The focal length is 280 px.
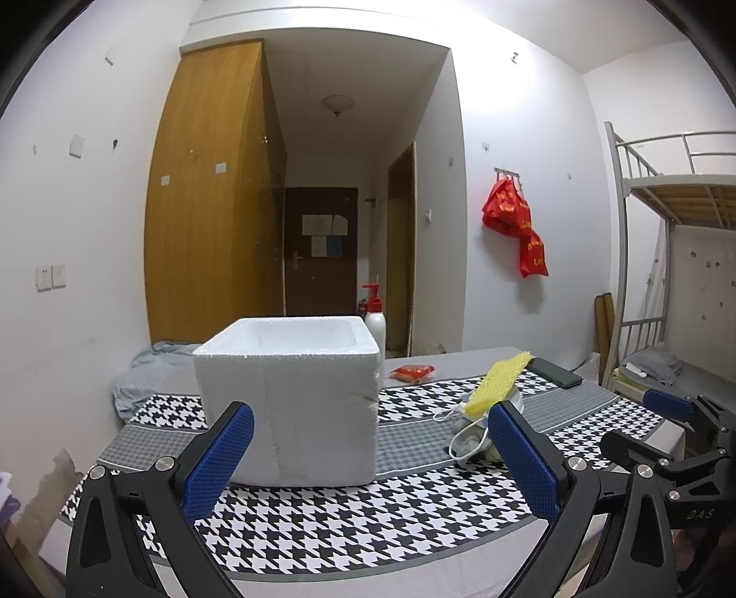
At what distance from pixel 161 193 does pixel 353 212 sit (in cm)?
298.0

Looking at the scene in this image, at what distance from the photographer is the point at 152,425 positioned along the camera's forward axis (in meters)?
0.340

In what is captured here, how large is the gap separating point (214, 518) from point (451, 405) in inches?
15.87

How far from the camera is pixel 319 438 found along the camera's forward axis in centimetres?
25.8

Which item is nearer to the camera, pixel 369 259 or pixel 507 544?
pixel 507 544

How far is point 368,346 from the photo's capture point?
10.39 inches

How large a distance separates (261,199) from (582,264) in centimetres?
260.9

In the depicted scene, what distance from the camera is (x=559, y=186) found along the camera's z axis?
5.049ft

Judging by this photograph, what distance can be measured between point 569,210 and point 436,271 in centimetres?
115.5

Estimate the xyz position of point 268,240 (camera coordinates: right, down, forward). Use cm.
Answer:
(-98.6, -77.1, 256.2)

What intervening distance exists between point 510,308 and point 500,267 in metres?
0.274

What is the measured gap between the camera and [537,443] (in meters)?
0.076

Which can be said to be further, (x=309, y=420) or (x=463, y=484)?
(x=463, y=484)

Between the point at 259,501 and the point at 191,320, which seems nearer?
the point at 259,501

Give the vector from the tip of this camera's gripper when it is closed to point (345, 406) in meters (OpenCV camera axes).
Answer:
(-0.023, 0.046, 0.124)

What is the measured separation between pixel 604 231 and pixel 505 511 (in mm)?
2571

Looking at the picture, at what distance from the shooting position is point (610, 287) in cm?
182.1

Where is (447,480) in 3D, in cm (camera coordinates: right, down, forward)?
(9.0, 18.7, 28.3)

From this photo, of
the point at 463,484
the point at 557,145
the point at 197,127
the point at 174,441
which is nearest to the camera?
the point at 463,484

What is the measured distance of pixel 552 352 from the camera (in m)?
1.779

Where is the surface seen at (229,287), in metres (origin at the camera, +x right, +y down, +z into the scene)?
(-0.756, -0.173, 1.382)

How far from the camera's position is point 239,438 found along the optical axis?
9.5 cm

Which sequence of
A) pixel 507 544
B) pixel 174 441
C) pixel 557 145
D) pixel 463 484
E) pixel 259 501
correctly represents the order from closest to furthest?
pixel 507 544 < pixel 259 501 < pixel 463 484 < pixel 174 441 < pixel 557 145

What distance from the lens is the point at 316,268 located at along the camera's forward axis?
393.9 centimetres

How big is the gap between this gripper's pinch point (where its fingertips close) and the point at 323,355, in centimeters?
11.8

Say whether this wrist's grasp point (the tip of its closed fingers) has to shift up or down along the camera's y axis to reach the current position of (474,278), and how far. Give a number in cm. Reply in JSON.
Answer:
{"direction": "up", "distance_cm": 27.1}

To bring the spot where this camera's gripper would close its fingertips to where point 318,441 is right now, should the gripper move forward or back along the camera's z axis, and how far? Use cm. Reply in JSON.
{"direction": "forward", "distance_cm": 12.8}
